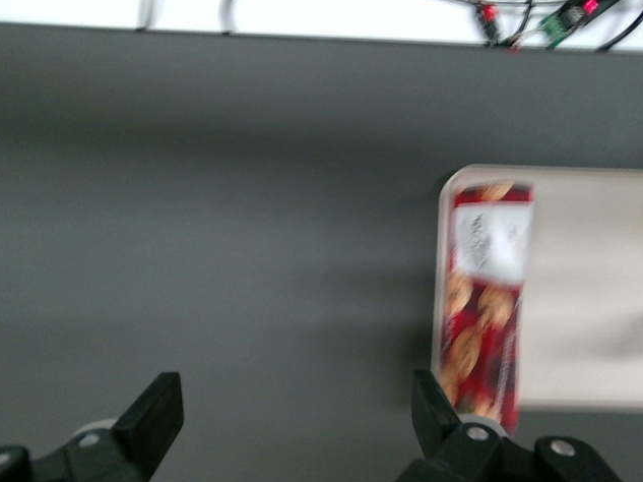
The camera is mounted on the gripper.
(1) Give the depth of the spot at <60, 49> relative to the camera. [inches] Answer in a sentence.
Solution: The depth of the spot at <60, 49> is 17in.
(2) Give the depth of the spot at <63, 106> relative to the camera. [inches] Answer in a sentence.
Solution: The depth of the spot at <63, 106> is 17in.
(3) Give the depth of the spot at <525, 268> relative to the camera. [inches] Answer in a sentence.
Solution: The depth of the spot at <525, 268> is 18in.
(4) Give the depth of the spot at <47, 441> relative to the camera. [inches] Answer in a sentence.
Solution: The depth of the spot at <47, 441> is 18in.
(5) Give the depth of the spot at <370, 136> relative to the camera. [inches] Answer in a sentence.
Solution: The depth of the spot at <370, 136> is 17in.
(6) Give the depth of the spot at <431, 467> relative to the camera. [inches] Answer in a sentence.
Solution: The depth of the spot at <431, 467> is 3in.
